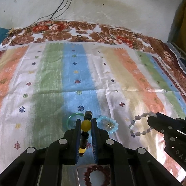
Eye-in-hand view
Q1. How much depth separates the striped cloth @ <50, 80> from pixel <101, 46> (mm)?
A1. Approx. 260 millimeters.

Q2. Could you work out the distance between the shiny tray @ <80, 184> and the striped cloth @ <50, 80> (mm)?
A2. Approx. 350 millimeters.

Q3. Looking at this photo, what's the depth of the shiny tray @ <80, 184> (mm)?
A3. Approx. 168 millimeters.

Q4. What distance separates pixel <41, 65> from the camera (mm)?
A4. Approx. 400 millimeters.

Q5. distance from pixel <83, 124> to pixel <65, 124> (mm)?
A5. Approx. 178 millimeters.

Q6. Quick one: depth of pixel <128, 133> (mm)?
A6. Approx. 279 millimeters.

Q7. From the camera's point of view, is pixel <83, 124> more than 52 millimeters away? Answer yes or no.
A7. Yes.

